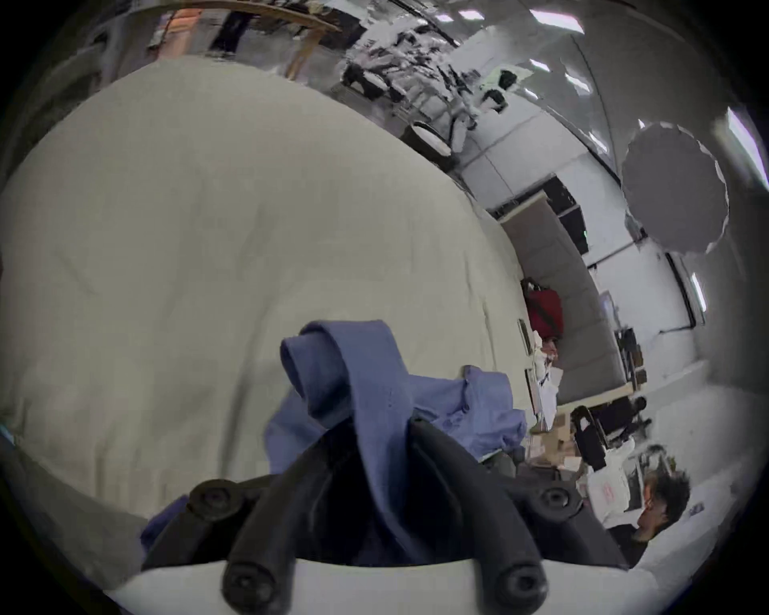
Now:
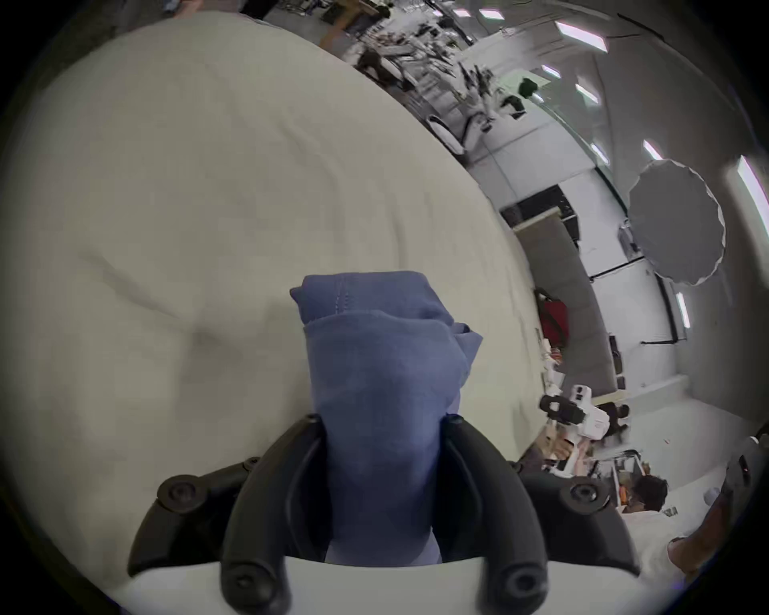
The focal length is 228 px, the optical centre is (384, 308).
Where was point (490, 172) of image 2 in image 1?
[484, 171]
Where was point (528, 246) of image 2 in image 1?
[515, 236]
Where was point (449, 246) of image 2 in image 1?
[343, 225]
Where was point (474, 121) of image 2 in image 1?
[459, 121]
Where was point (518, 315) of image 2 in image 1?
[478, 303]
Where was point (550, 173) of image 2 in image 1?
[544, 163]
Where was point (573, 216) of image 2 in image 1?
[576, 207]
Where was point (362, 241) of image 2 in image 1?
[210, 227]
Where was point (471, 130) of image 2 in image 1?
[456, 130]
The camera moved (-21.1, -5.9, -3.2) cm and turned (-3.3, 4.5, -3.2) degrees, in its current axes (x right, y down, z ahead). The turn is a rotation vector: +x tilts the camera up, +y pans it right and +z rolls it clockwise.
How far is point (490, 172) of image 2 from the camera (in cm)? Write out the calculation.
In image 1: (484, 171)
Lens distortion: too large to triangulate
Depth ≈ 269.1 cm
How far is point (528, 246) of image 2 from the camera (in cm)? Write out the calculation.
In image 1: (515, 236)
Lens distortion: too large to triangulate
Depth ≈ 124.6 cm
